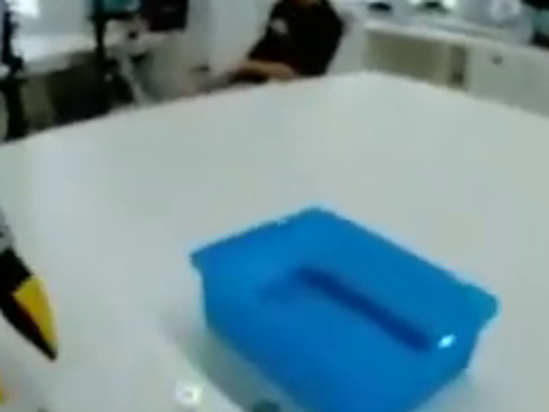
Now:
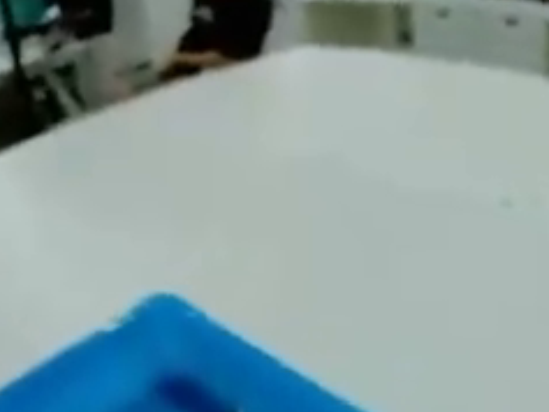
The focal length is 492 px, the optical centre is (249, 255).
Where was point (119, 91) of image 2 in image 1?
[185, 87]
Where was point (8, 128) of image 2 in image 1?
[78, 104]
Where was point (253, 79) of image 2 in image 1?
[333, 93]
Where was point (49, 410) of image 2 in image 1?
[234, 269]
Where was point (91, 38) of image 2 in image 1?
[166, 32]
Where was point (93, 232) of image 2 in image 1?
[222, 182]
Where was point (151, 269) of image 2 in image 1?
[276, 211]
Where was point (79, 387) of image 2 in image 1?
[255, 258]
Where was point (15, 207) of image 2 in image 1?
[142, 156]
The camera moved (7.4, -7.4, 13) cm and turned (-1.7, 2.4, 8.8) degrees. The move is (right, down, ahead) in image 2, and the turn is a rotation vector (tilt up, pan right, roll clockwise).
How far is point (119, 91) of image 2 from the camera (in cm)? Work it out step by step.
In image 1: (185, 87)
Lens distortion: too large to triangulate
Depth ≈ 232.1 cm
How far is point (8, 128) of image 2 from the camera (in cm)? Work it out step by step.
In image 1: (78, 104)
Lens distortion: too large to triangulate
Depth ≈ 236.1 cm
